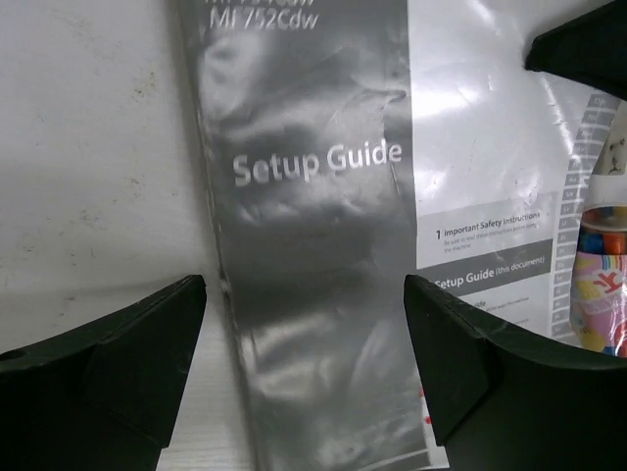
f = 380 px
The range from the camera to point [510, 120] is 17.3 cm.
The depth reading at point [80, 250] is 13.4 cm.
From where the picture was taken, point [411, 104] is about 15.9 cm away.
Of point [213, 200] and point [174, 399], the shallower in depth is point [174, 399].
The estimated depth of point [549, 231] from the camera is 18.9 cm.
